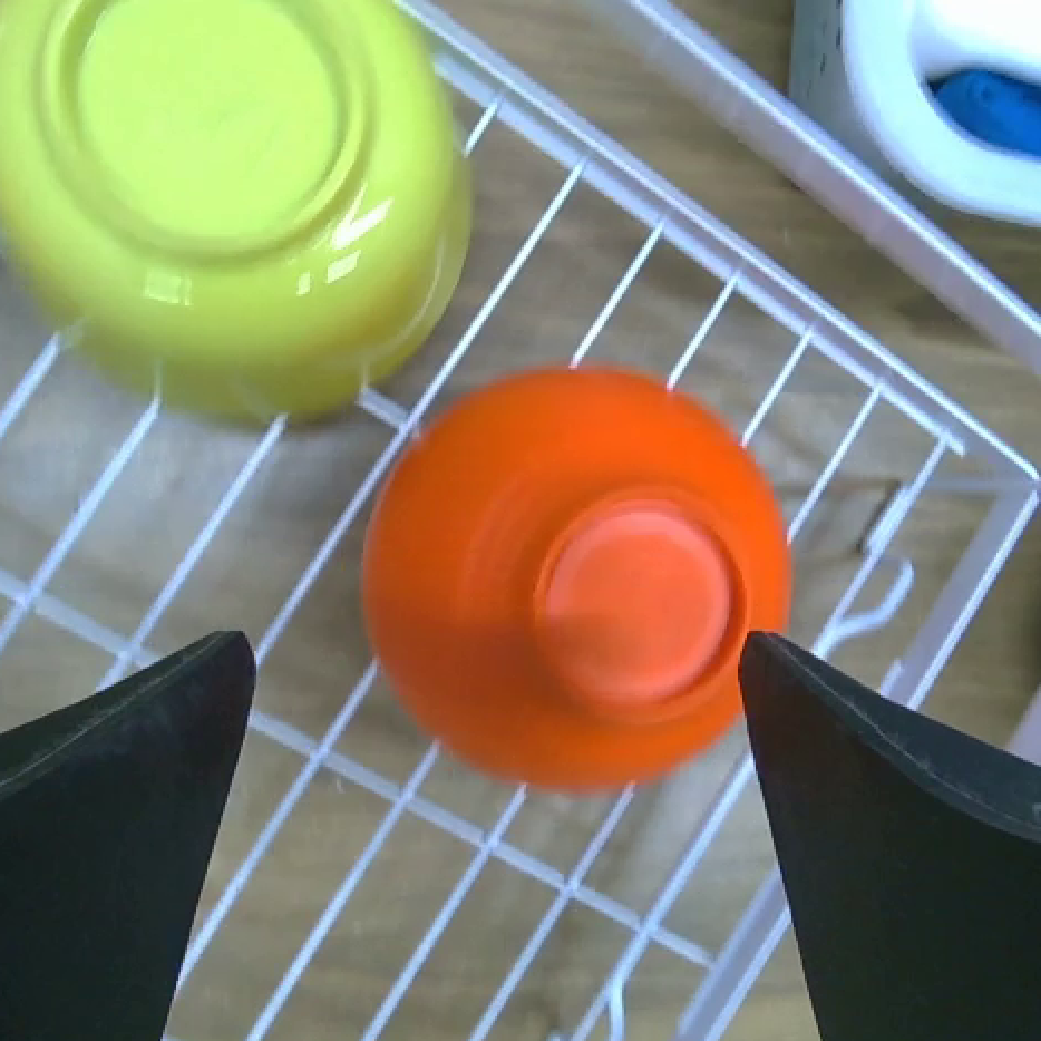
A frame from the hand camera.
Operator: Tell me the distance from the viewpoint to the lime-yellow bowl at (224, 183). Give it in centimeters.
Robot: about 16.4cm
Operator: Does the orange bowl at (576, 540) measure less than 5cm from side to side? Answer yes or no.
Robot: no
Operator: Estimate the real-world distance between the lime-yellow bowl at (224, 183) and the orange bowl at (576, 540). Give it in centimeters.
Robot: about 9.6cm
